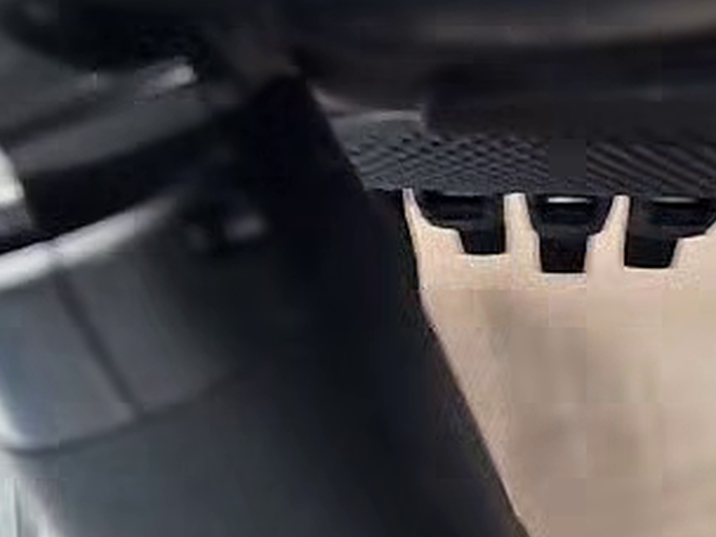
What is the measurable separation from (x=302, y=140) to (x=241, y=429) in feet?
0.07

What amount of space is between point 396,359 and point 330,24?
25 mm

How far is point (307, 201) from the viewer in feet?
0.18

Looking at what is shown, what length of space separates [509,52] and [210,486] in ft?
0.13

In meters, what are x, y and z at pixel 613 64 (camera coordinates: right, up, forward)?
(0.020, 0.016, 0.056)

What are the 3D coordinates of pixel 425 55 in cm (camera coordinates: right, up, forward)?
(0.5, 1.6, 5.7)

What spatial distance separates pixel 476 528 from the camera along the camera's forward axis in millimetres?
60

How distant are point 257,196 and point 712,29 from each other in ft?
0.12

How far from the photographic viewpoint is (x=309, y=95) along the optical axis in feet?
0.19

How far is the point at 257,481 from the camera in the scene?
0.05m

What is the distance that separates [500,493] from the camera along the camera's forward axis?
0.213ft

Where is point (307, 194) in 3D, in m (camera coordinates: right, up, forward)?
(-0.003, 0.005, 0.055)

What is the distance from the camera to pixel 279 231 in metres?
0.05

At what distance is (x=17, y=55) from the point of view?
56 mm

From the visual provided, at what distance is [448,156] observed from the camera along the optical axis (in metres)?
0.07

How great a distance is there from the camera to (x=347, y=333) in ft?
0.18
